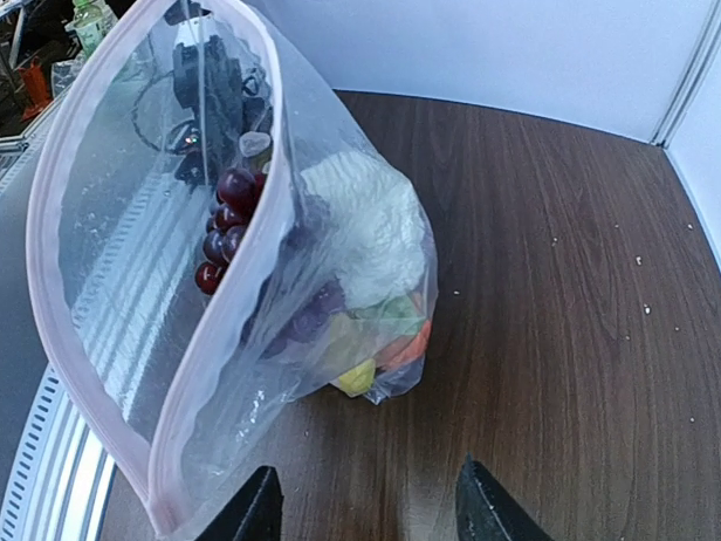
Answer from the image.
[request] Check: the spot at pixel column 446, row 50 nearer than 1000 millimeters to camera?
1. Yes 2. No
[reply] 1
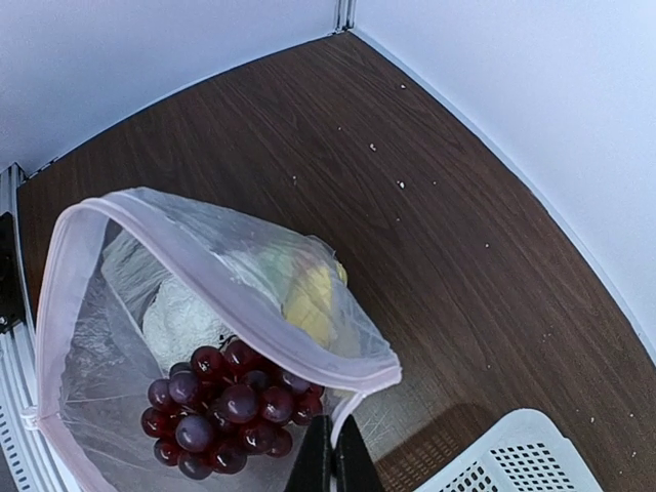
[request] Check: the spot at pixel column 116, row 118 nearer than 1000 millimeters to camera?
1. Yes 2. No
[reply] 1
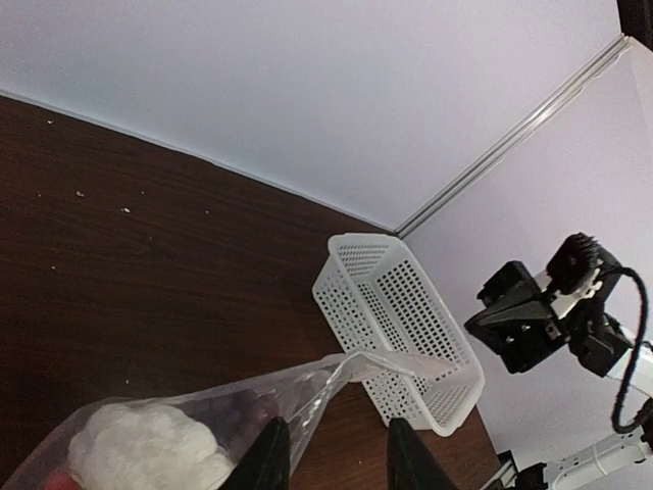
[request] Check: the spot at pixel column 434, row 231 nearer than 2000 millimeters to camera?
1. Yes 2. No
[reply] 1
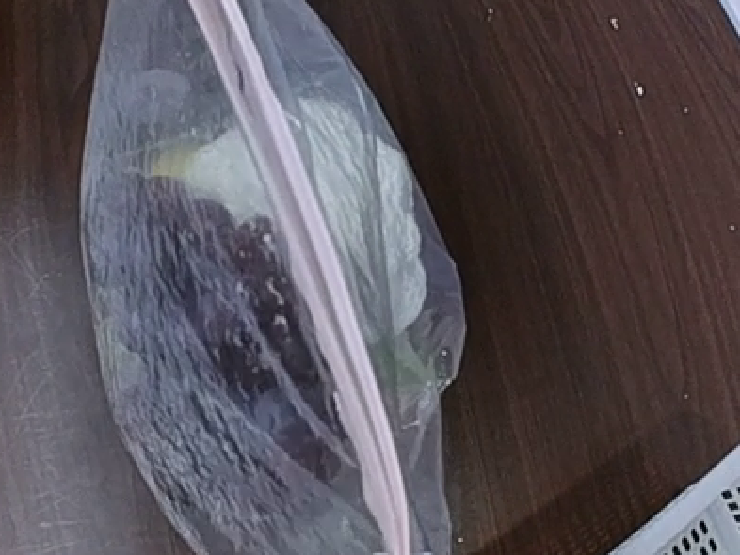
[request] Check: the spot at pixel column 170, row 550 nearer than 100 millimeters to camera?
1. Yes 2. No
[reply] 2
